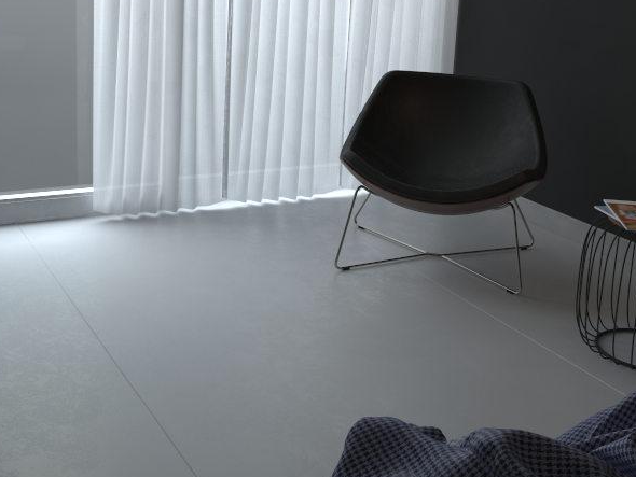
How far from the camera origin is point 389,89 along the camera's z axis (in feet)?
13.1

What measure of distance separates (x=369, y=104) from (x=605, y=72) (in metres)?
0.96

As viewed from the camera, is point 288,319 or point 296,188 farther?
point 296,188

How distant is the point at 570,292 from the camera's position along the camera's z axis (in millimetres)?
3612

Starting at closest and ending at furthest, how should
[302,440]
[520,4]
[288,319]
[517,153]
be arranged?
[302,440], [288,319], [517,153], [520,4]

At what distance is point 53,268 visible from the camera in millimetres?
3510

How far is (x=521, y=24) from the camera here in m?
4.27

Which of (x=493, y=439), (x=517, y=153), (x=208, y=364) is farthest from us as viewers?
(x=517, y=153)

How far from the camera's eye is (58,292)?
10.9 ft

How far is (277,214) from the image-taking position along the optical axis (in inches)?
169

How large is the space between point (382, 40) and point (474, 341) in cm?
185

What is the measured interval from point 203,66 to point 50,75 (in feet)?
2.15

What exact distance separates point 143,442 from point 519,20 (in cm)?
272

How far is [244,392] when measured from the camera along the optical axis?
8.95 ft

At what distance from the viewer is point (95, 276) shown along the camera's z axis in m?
3.47

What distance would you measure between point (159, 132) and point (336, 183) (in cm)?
97

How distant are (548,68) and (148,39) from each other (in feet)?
5.71

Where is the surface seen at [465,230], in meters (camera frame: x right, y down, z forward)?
(0.64, -0.04, 4.23)

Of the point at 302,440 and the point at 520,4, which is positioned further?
the point at 520,4

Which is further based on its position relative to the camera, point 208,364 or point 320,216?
point 320,216

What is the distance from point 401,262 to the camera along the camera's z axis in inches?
150

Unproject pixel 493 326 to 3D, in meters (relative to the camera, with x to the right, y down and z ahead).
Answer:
(0.58, 0.29, 3.27)

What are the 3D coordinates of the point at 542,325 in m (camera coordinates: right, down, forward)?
(0.75, 0.29, 3.31)
